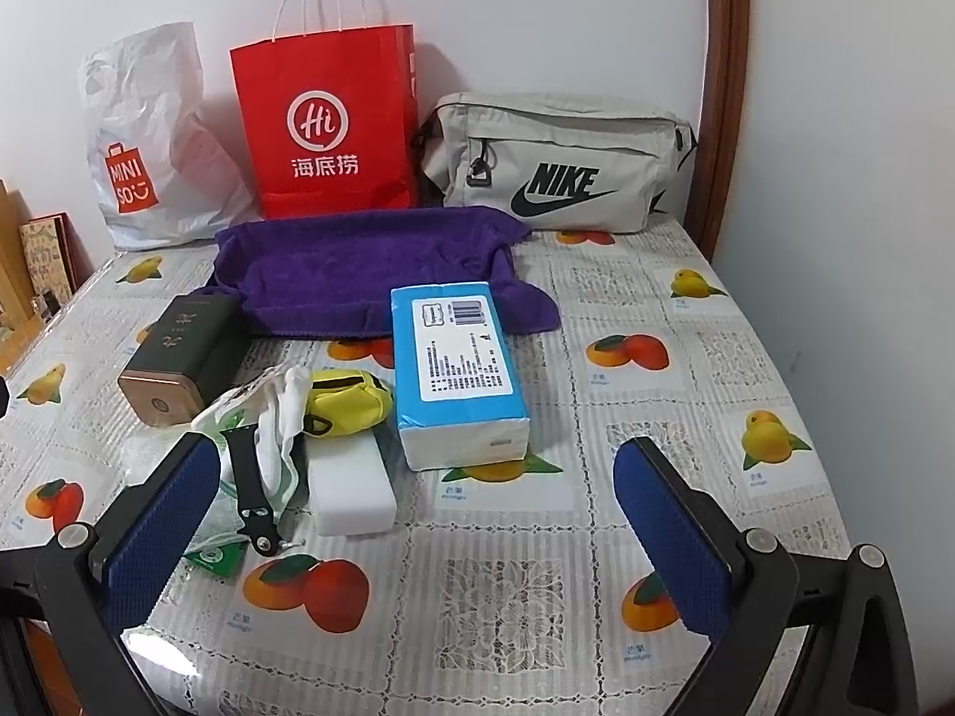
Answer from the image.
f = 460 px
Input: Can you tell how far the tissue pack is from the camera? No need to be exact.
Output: 34 cm
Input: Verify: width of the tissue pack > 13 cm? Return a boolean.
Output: false
